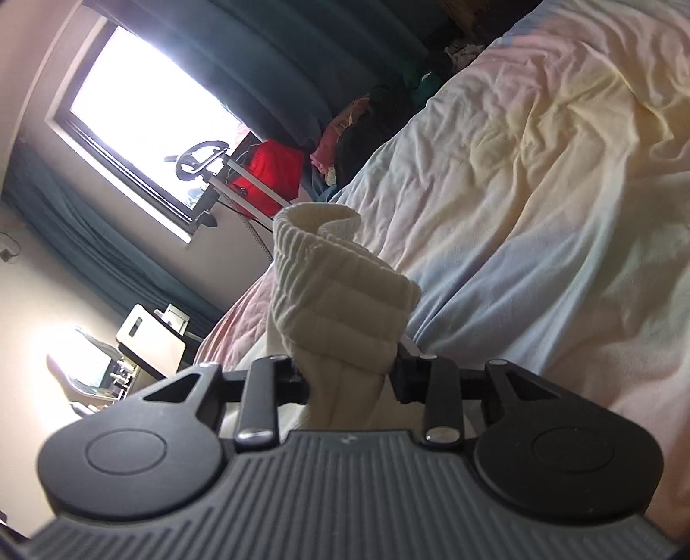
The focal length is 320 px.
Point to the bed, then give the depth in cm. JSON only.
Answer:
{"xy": [539, 172], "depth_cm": 29.5}

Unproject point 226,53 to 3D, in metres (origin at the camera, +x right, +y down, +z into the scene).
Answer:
(-0.627, -1.074, 1.253)

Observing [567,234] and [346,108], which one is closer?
[567,234]

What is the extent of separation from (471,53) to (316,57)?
747 millimetres

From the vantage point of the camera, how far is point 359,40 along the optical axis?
1.32m

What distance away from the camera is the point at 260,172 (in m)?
1.33

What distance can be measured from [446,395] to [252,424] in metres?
0.05

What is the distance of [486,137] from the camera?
0.41m

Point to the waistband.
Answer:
(319, 241)

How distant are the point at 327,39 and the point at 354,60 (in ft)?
0.57

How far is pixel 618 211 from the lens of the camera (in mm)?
174

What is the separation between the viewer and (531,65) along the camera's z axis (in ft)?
1.29

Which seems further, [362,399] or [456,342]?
[456,342]

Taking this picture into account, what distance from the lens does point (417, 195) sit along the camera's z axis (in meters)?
0.45

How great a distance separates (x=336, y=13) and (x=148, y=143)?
1.33 m

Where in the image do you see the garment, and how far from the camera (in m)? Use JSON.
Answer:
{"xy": [341, 297], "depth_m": 0.106}

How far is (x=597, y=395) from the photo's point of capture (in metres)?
0.14

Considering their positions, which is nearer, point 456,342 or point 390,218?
point 456,342

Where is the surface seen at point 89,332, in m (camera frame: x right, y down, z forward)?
(-1.676, 0.412, 1.515)

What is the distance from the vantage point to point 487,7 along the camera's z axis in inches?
40.58
